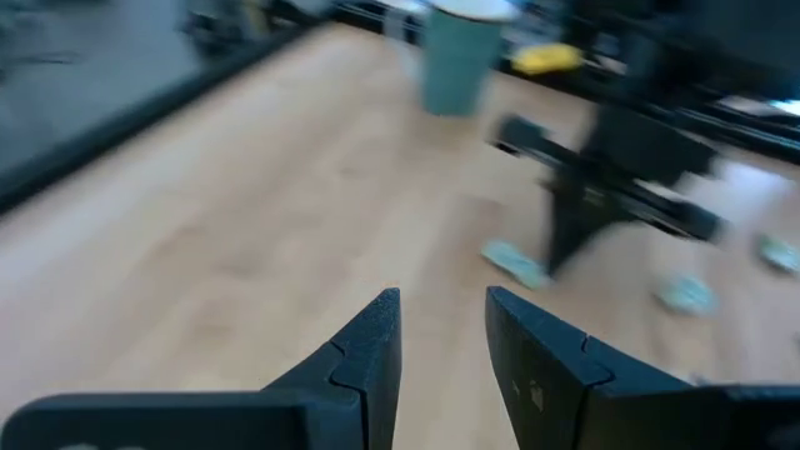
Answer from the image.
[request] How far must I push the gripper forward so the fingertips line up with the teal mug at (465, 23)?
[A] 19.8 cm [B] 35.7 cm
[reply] B
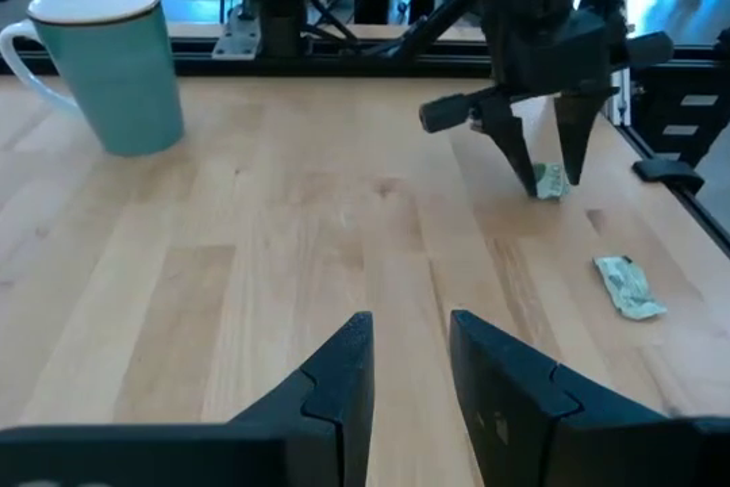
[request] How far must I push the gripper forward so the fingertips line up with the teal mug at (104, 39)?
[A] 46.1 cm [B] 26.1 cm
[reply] B
